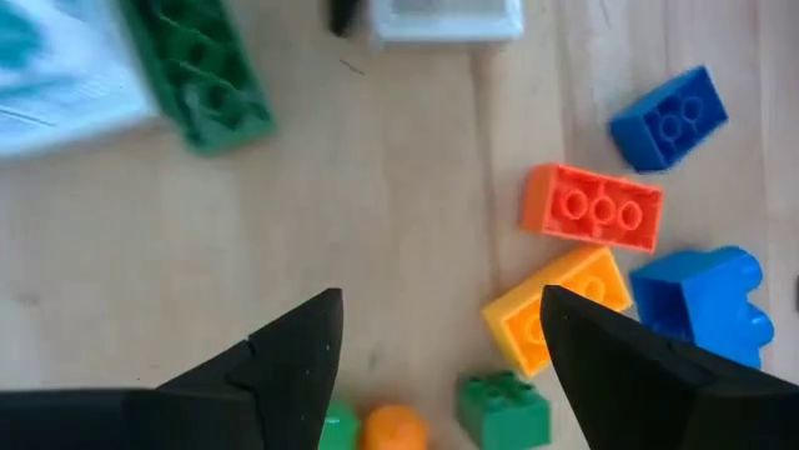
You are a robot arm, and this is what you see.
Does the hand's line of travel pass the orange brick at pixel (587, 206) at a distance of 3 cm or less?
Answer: nope
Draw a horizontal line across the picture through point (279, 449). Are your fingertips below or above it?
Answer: In the picture, the fingertips are above point (279, 449).
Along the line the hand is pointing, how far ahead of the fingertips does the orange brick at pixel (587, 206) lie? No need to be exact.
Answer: The orange brick at pixel (587, 206): 8 cm.
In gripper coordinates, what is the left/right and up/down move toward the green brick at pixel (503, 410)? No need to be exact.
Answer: Move the gripper 3 cm to the right and 7 cm down.
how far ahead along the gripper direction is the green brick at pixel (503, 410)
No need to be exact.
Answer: Something like 3 cm.
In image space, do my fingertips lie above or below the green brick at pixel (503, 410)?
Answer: In the photo, the fingertips are above the green brick at pixel (503, 410).
